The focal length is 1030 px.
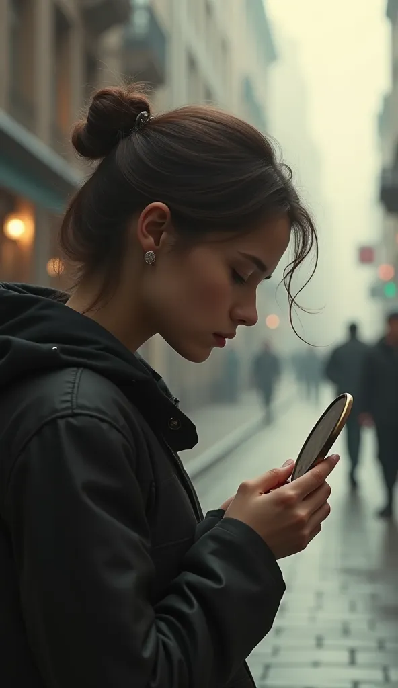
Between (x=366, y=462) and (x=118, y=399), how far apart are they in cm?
1414

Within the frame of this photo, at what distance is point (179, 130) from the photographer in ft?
5.37

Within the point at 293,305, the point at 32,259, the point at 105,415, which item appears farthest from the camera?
the point at 32,259

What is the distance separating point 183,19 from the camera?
2623 cm

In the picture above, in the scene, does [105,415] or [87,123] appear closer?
[105,415]

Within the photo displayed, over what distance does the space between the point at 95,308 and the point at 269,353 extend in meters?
23.1

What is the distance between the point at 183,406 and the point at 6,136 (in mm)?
14618

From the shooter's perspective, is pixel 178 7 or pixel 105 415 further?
pixel 178 7

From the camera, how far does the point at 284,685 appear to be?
4738 millimetres

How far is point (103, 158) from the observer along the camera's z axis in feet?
5.80

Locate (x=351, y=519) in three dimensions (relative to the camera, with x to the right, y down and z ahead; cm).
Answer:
(142, 164, 964)

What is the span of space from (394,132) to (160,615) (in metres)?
42.2

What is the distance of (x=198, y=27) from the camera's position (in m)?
28.7

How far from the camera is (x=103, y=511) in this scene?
4.23 ft

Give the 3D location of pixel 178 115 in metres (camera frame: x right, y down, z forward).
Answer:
(-0.03, -0.37, 1.67)

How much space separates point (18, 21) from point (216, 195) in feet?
45.7

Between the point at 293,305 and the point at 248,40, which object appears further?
the point at 248,40

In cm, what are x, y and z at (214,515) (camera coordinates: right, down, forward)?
(2, 27, 164)

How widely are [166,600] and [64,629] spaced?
19 centimetres

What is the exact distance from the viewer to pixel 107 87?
185cm

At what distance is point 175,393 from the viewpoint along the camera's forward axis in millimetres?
23422

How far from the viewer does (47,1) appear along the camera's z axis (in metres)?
15.4

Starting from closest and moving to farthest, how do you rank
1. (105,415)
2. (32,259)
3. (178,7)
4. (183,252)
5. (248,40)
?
(105,415) < (183,252) < (32,259) < (178,7) < (248,40)
